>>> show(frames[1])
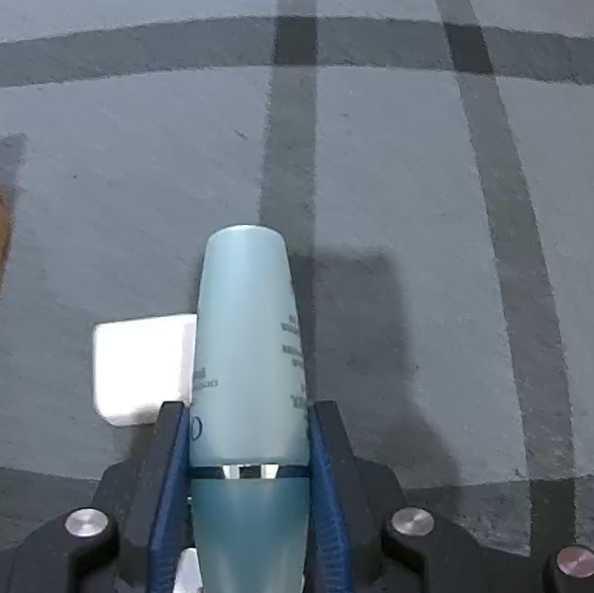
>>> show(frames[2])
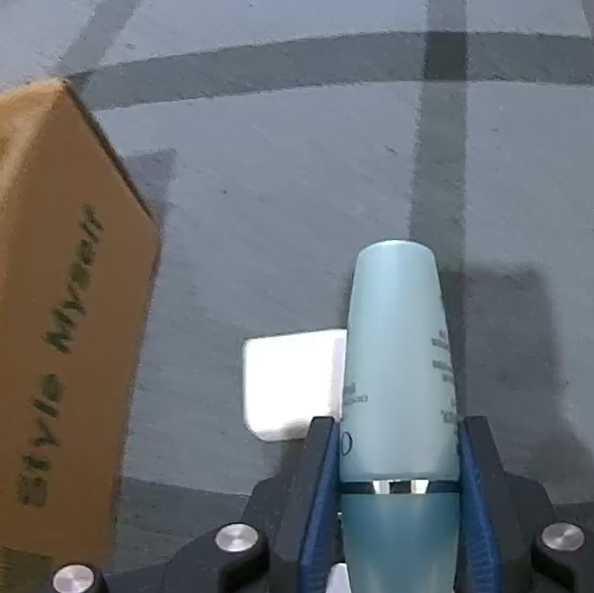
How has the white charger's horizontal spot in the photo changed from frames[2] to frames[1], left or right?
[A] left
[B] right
[A]
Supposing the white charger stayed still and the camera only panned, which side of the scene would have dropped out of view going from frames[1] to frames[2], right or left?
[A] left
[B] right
[B]
